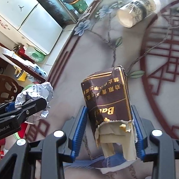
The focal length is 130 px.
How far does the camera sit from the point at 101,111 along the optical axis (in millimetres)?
102

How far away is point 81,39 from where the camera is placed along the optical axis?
345 millimetres

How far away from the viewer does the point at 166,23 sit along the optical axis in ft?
0.744

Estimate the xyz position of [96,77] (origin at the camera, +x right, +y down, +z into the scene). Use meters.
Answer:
(0.006, -0.010, 0.113)

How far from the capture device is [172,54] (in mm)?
201

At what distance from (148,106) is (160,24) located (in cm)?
19.1

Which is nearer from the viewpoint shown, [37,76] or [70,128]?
[70,128]

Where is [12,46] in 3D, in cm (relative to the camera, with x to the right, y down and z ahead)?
(-127.2, -64.1, 173.7)

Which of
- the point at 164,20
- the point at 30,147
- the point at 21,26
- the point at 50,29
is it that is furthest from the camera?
the point at 50,29

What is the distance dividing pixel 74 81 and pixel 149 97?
17.2 cm

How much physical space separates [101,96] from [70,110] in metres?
0.183

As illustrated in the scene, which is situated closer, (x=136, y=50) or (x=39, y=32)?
(x=136, y=50)

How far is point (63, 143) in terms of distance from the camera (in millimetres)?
77

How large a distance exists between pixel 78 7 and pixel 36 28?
71.4 centimetres

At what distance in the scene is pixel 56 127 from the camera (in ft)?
0.926

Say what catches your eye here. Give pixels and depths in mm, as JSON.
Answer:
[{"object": "torn dark brown cigarette pack", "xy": [107, 100], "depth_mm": 104}]

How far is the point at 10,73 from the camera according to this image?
2.304 meters

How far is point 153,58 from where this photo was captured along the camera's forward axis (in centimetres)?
22.0
